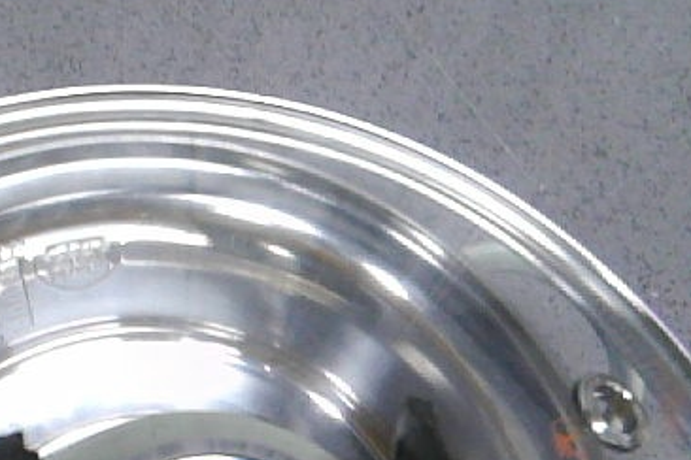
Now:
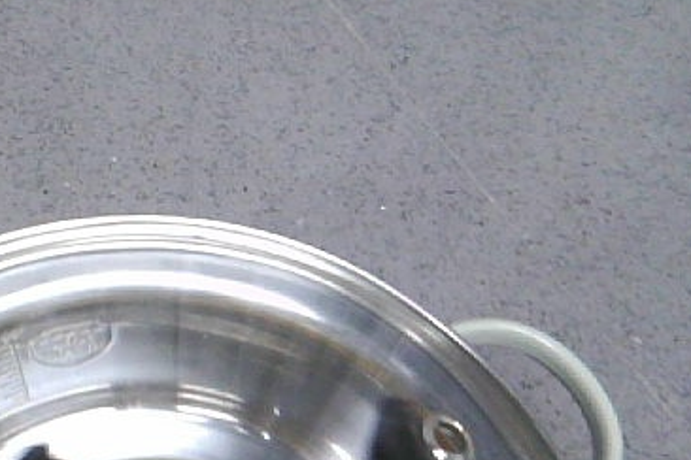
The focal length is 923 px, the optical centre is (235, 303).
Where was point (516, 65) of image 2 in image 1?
[535, 16]
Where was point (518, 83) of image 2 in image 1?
[536, 35]
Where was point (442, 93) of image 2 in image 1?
[459, 42]
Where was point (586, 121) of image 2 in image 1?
[605, 74]
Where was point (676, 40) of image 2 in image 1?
out of view
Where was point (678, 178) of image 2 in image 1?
out of view
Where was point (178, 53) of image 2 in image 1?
out of view
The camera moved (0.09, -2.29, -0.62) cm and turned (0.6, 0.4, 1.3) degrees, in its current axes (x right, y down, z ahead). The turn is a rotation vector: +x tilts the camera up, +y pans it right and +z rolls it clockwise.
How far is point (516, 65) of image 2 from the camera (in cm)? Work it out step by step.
Match in image 1: (535, 16)
Lens distortion: small
With the camera's turn undone = (535, 16) rotated by (-0.6, -0.4, -1.3) degrees = (521, 21)
Shift in y = 21 - 65 = -44 px
Pixels from centre = 21 - 303 = -282 px
Depth = (focal length × move down - pixels from centre × move ahead) / shift = (923 × (-2.29) - (-282) × (-0.62)) / (-44) = (-2113.67 - 174.84) / (-44) = -2288.51 / (-44) = 52.0 cm
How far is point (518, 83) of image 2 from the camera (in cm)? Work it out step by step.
Match in image 1: (536, 35)
Lens distortion: small
With the camera's turn undone = (536, 35) rotated by (-0.6, -0.4, -1.3) degrees = (522, 39)
Shift in y = 39 - 83 = -44 px
Pixels from centre = 39 - 303 = -264 px
Depth = (focal length × move down - pixels from centre × move ahead) / shift = (923 × (-2.29) - (-264) × (-0.62)) / (-44) = (-2113.67 - 163.68) / (-44) = -2277.35 / (-44) = 51.8 cm
